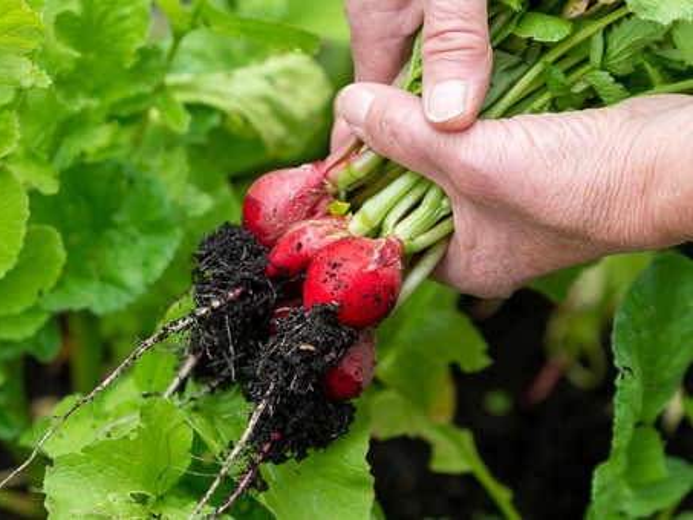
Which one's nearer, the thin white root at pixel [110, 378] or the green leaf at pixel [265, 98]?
thin white root
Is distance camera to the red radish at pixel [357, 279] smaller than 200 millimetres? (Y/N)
N.
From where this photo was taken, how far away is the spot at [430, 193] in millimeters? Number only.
483
